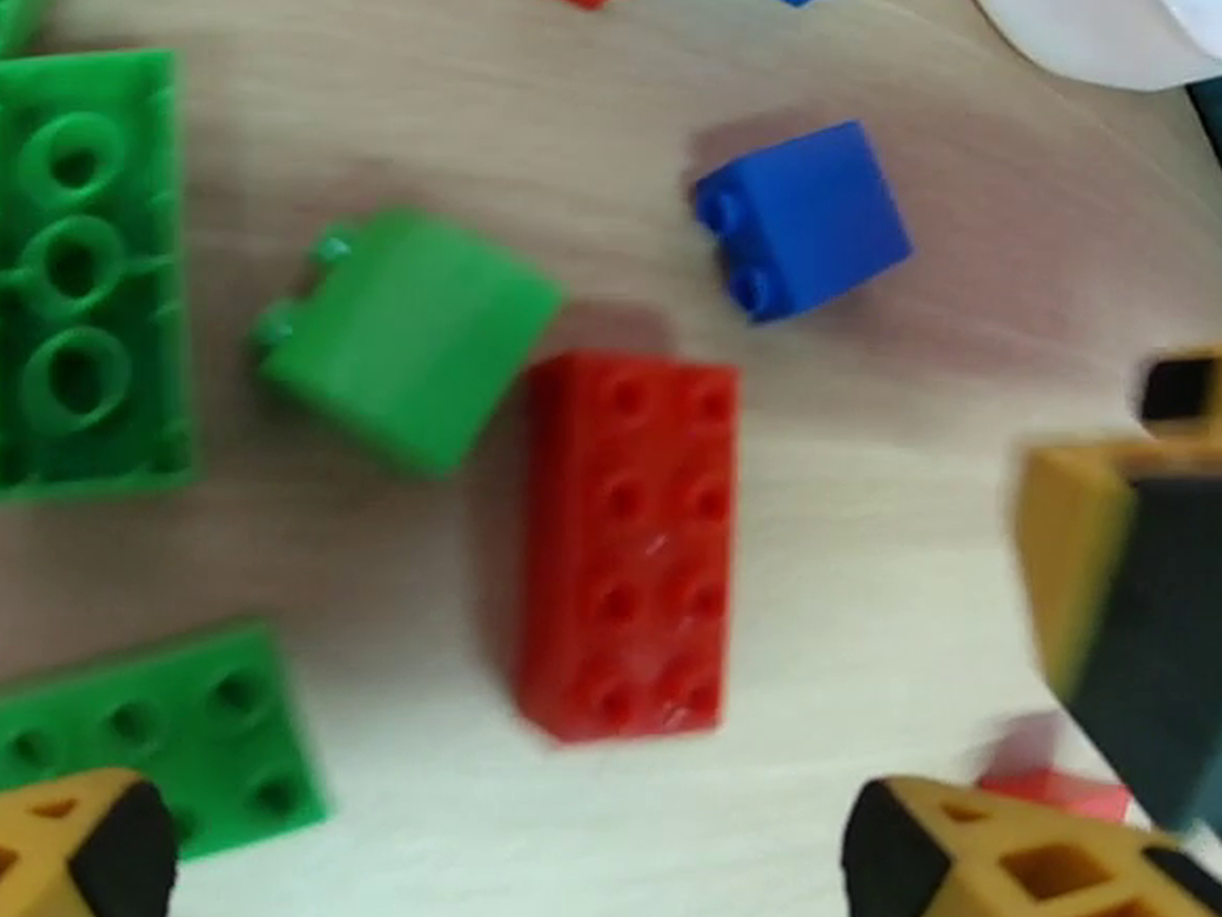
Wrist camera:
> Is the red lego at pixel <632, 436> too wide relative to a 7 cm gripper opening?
no
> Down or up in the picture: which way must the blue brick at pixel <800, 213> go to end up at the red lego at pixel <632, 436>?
down
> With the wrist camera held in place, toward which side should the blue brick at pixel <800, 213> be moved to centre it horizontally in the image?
left
